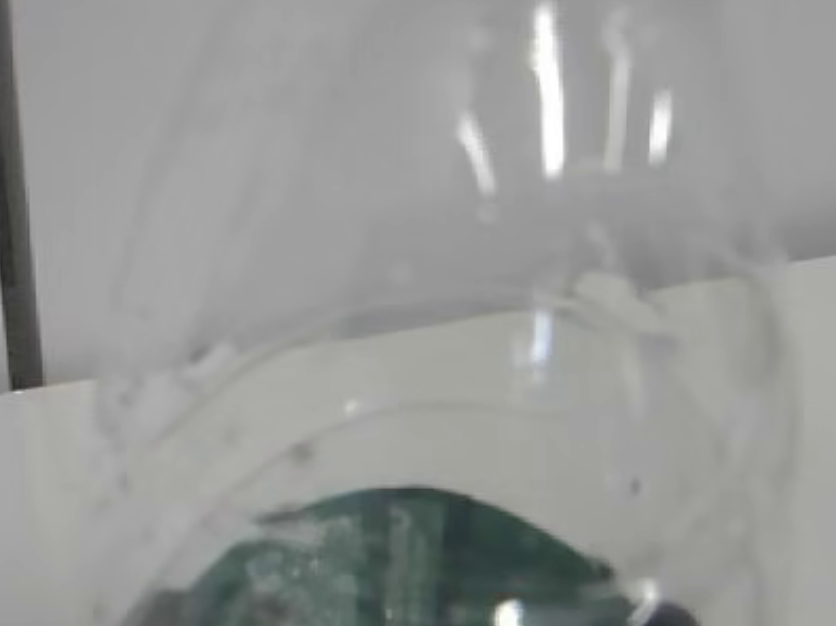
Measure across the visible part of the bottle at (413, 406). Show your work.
Physical size ~ 20.4 cm
Edges: (96, 406), (792, 406)
Size in pixels = 792 - 96 = 696 px
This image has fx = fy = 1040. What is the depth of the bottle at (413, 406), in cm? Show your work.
Depth = focal length * physical size / size in pixels = 1040 * 20.4 / 696 = 30.5 cm
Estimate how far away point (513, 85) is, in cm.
32.2
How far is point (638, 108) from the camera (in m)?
0.351
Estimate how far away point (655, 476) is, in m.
0.279
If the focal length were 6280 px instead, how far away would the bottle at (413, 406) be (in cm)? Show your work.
Depth = focal length * physical size / size in pixels = 6280 * 20.4 / 696 = 184.1 cm
